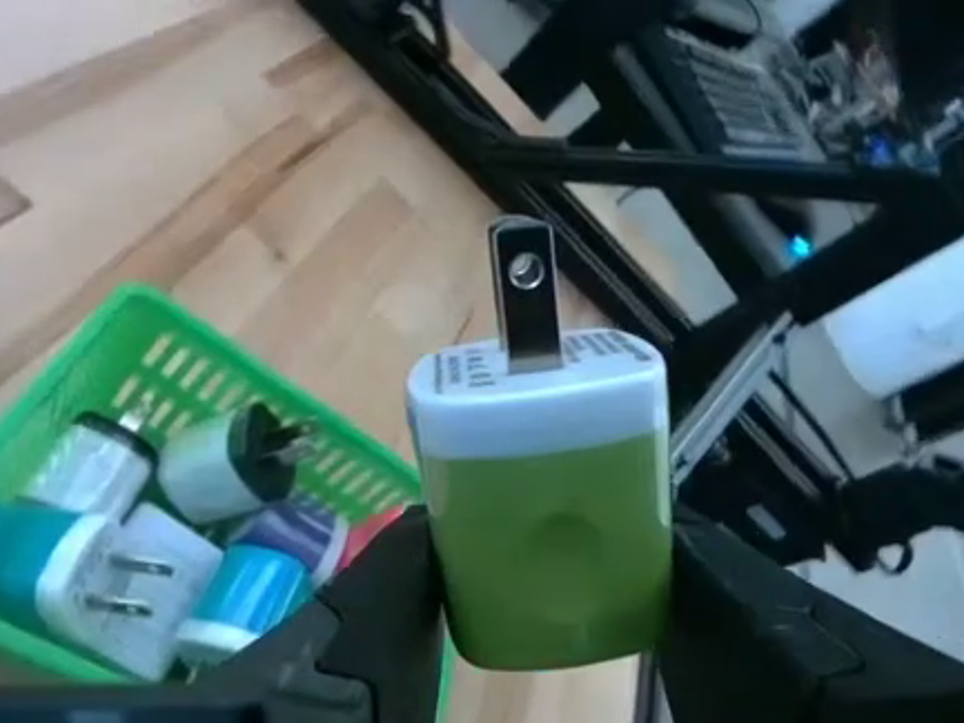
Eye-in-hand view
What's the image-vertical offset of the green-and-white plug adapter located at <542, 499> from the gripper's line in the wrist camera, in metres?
Around 0.019 m up, I think.
